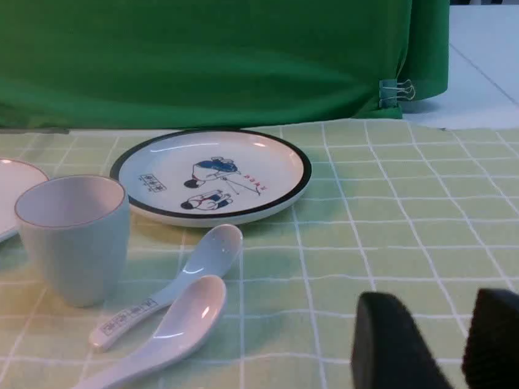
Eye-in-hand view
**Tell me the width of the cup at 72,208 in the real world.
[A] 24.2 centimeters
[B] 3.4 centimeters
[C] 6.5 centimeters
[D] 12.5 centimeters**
[C] 6.5 centimeters

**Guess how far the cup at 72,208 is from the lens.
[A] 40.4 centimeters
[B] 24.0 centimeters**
[A] 40.4 centimeters

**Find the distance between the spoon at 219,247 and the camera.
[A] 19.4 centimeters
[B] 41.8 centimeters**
[B] 41.8 centimeters

